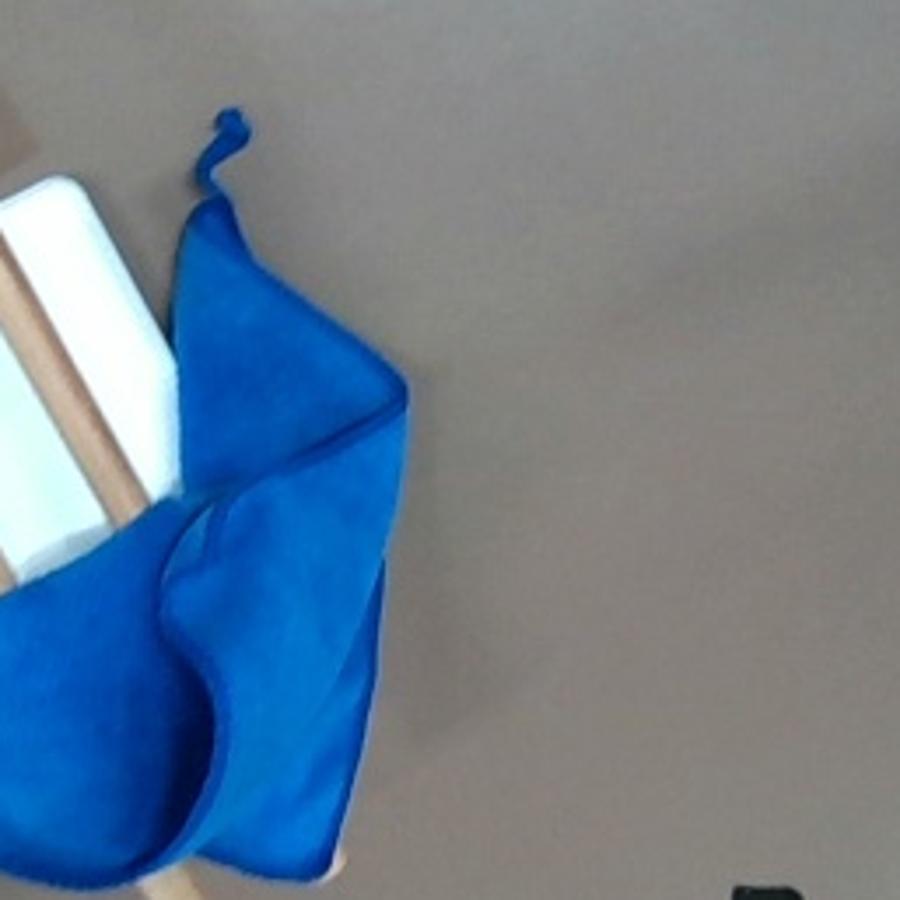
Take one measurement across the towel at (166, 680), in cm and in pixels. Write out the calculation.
Actual size: about 22.1 cm
Edge pixels: (51, 885), (360, 339)
Apparent size = sqrt((360 - 51)^2 + (885 - 339)^2) = 627 px
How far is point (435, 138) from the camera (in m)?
0.515
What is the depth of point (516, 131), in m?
0.521
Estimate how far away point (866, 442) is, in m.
0.571
